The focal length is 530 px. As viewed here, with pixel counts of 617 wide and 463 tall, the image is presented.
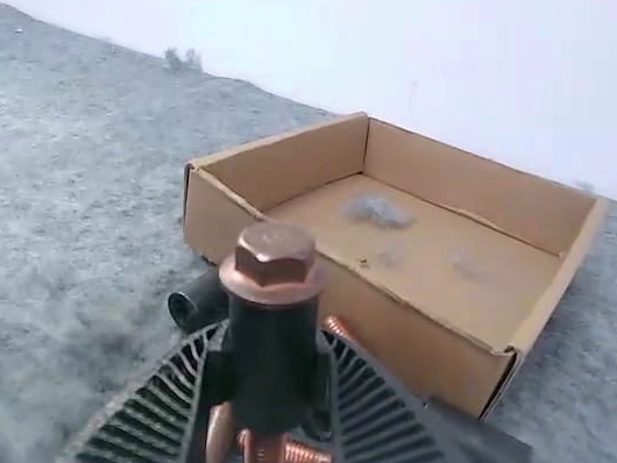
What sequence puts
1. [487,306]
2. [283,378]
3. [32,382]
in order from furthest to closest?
[487,306], [32,382], [283,378]

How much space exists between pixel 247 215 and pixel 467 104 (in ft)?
0.777

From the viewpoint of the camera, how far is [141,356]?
0.627ft

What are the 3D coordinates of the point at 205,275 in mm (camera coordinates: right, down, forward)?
(-42, 18, 211)

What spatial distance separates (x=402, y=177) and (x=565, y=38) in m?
0.138

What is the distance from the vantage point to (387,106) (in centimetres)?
40.8

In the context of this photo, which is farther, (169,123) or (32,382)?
(169,123)

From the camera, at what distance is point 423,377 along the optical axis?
0.604 feet

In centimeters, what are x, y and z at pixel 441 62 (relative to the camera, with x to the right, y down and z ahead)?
(9.4, -12.0, 37.5)

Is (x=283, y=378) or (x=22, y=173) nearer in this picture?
(x=283, y=378)

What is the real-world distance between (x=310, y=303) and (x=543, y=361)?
0.154 meters

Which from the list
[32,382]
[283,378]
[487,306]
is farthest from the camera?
[487,306]

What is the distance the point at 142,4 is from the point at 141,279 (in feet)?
1.086

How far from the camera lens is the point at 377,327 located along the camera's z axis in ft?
0.617

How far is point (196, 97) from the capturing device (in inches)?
15.96

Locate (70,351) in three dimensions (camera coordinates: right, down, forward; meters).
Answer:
(-0.086, 0.044, 0.188)

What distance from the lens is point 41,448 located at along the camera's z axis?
0.157 metres

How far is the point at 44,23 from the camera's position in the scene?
512 millimetres

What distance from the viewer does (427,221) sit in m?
0.298

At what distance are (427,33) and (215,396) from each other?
33.0cm

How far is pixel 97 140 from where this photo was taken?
0.325 m

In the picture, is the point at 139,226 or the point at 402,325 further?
the point at 139,226
